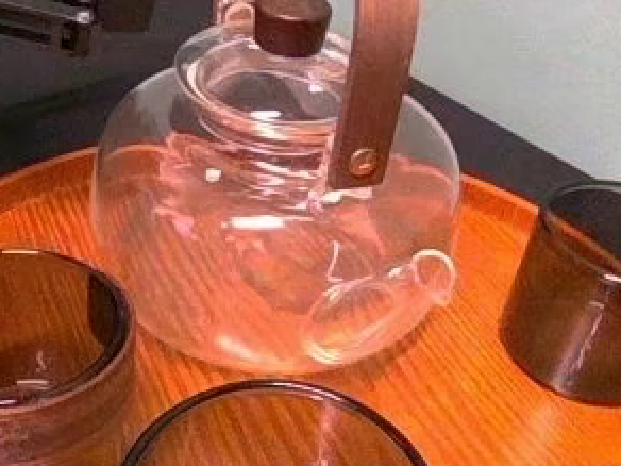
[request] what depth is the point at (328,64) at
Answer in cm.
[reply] 28.8 cm
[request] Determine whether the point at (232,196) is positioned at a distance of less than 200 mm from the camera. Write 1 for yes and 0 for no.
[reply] 0
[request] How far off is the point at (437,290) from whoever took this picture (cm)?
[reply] 23.6 cm
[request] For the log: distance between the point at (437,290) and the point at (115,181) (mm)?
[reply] 122 mm
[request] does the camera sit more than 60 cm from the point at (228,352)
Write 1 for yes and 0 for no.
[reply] 0
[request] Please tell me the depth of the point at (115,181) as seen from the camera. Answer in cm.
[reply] 29.2 cm
